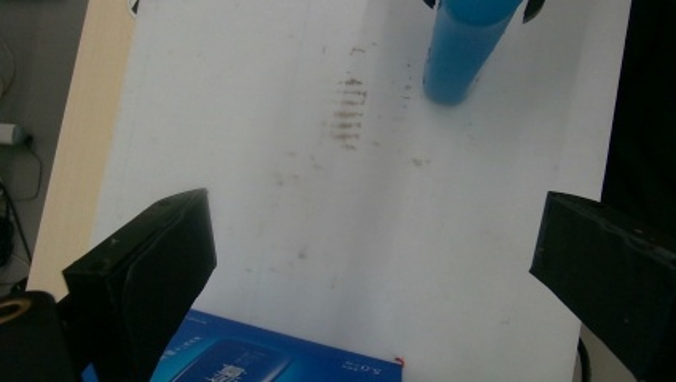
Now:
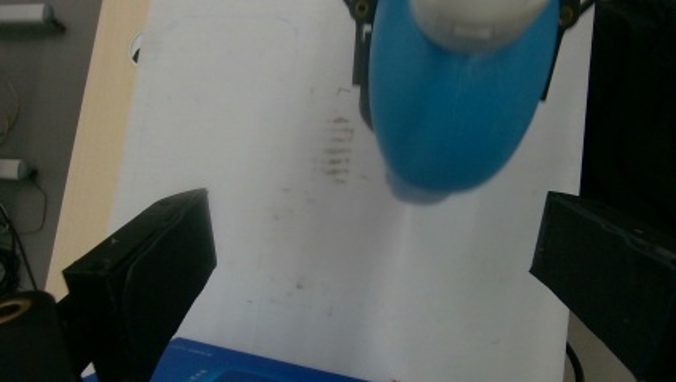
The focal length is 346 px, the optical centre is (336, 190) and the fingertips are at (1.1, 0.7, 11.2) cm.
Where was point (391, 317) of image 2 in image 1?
[396, 291]
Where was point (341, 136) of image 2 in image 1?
[354, 99]
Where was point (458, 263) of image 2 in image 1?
[469, 236]
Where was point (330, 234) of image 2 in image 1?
[337, 202]
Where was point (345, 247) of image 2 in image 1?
[351, 216]
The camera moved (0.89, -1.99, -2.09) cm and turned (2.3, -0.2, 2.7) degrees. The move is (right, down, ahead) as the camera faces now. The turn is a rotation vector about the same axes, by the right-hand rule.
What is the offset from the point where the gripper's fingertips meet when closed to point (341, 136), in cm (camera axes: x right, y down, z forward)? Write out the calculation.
Match in image 1: (354, 99)
Lens distortion: small
With the camera's turn undone = (354, 99) rotated by (-2.3, 0.2, -2.7) degrees = (351, 113)
Disparity in y = 113 - 136 = -23 px
Pixels from centre = 113 - 190 = -77 px
Depth = (focal length * move down - pixels from centre * move ahead) / disparity = (346 * (-1.99) - (-77) * (-2.09)) / (-23) = (-688.54 - 160.93) / (-23) = -849.47 / (-23) = 36.9 cm
Right of the camera = (x - centre x) * depth / focal length = (341 - 336) * 36.9 / 346 = 0.5 cm
Down from the camera = (y - centre y) * depth / focal length = (136 - 190) * 36.9 / 346 = -5.8 cm
Offset = (right, down, depth) - fingertips = (0.5, -5.8, 36.9) - (1.1, 0.7, 11.2) = (-0.6, -6.5, 25.7) cm
Would closing now pinch that exact spot? no
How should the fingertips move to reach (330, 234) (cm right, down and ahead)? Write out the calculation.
Match in image 1: (337, 202)
Lens distortion: small
With the camera's turn undone = (337, 202) rotated by (-2.3, 0.2, -2.7) degrees = (339, 216)
Disparity in y = 216 - 234 = -18 px
Pixels from centre = 216 - 190 = 26 px
Depth = (focal length * move down - pixels from centre * move ahead) / disparity = (346 * (-1.99) - 26 * (-2.09)) / (-18) = (-688.54 - (-54.34)) / (-18) = -634.2 / (-18) = 35.2 cm
Right of the camera = (x - centre x) * depth / focal length = (330 - 336) * 35.2 / 346 = -0.6 cm
Down from the camera = (y - centre y) * depth / focal length = (234 - 190) * 35.2 / 346 = 4.5 cm
Offset = (right, down, depth) - fingertips = (-0.6, 4.5, 35.2) - (1.1, 0.7, 11.2) = (-1.7, 3.8, 24.0) cm
Would closing now pinch that exact spot? no
